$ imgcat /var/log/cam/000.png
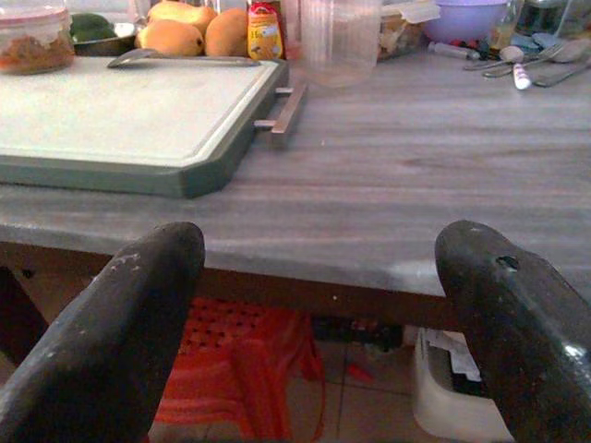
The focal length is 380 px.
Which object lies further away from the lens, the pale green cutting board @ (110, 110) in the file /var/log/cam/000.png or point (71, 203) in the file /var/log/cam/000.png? Of the pale green cutting board @ (110, 110) in the file /var/log/cam/000.png and point (71, 203) in the file /var/log/cam/000.png, the more remote from the camera is the pale green cutting board @ (110, 110) in the file /var/log/cam/000.png.
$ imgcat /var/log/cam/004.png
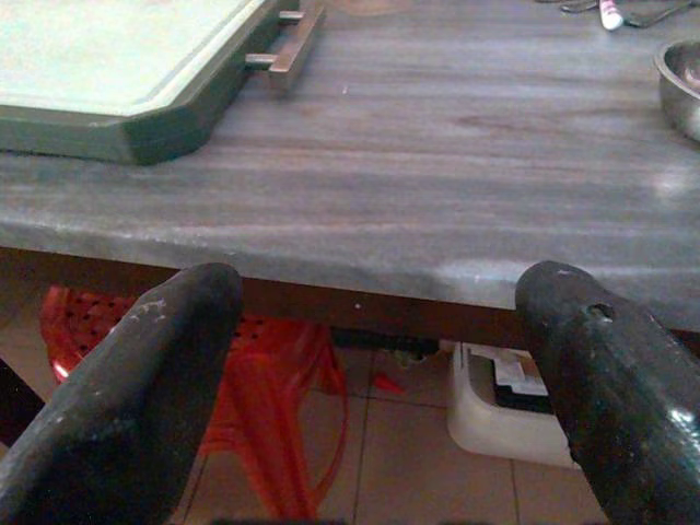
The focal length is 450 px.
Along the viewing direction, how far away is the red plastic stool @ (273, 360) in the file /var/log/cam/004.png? The picture puts the red plastic stool @ (273, 360) in the file /var/log/cam/004.png at a depth of 42.2cm.
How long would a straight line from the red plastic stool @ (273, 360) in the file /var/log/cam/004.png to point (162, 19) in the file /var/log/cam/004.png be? Between the red plastic stool @ (273, 360) in the file /var/log/cam/004.png and point (162, 19) in the file /var/log/cam/004.png, the distance is 29.0cm.
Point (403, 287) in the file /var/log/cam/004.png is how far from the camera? From the look of it, point (403, 287) in the file /var/log/cam/004.png is 16.3cm from the camera.
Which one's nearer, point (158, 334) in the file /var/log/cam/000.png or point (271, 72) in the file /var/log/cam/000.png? Of the two, point (158, 334) in the file /var/log/cam/000.png and point (271, 72) in the file /var/log/cam/000.png, the one nearest the camera is point (158, 334) in the file /var/log/cam/000.png.
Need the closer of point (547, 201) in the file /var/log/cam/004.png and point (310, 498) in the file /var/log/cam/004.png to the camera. Looking at point (547, 201) in the file /var/log/cam/004.png and point (310, 498) in the file /var/log/cam/004.png, the camera sits closer to point (547, 201) in the file /var/log/cam/004.png.
